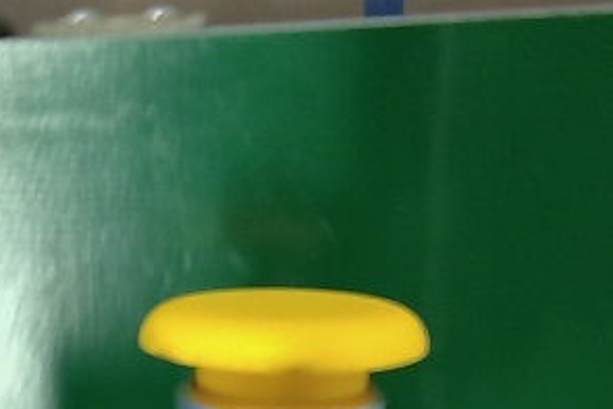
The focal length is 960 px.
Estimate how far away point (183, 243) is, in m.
0.183
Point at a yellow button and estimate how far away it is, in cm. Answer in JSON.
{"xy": [267, 347], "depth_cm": 12.9}
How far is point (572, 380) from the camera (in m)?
0.189
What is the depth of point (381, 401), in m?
0.134
